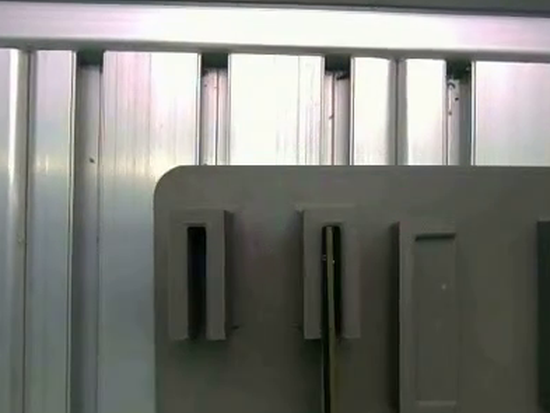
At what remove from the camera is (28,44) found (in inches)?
7.21

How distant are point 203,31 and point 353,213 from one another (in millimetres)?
76

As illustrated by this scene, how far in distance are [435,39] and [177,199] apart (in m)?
0.099

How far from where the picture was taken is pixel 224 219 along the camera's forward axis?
15.8 cm

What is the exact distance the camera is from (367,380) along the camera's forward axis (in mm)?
166

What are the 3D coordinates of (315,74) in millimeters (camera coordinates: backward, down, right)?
(-182, -43, 13)

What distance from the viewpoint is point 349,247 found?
0.498 ft

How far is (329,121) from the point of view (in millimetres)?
182

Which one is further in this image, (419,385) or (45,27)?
(45,27)

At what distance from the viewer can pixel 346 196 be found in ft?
0.557

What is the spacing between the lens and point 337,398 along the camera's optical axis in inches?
5.92

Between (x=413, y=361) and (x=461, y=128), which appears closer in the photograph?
(x=413, y=361)

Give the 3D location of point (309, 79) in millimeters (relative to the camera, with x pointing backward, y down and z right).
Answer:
(-182, -41, 12)

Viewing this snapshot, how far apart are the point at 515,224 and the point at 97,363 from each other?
0.139 metres

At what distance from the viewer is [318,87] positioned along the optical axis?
182mm

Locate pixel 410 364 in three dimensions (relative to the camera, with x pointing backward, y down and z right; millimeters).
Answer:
(-158, 46, 40)

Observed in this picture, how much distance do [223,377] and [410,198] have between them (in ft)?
0.261

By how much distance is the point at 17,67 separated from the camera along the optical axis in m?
0.182

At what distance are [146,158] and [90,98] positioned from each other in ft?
0.090

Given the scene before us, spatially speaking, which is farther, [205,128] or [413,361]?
[205,128]

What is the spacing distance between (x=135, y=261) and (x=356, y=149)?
7.9 centimetres
